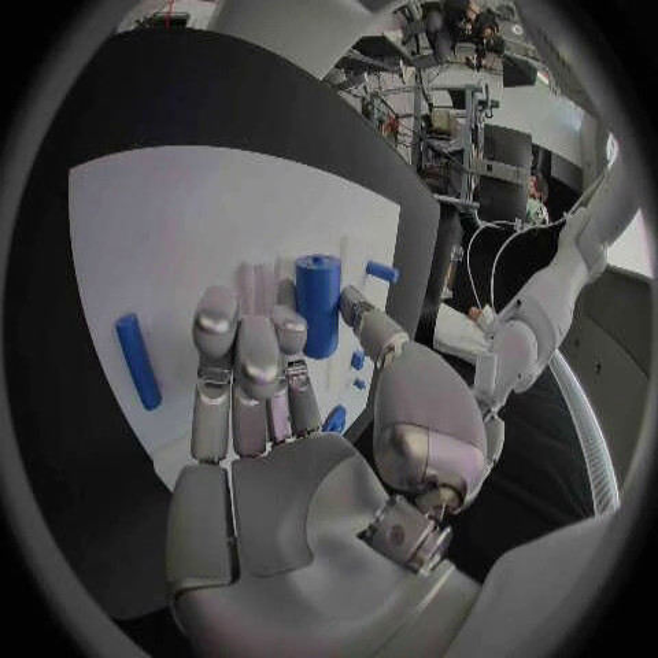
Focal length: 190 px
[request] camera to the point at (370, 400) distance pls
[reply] The depth is 47.2 cm.
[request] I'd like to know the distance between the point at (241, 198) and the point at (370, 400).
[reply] I'd say 46.9 cm.
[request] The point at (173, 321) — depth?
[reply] Its depth is about 9.3 cm.
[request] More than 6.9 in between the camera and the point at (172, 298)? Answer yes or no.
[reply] No
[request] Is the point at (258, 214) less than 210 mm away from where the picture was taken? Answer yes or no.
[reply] Yes
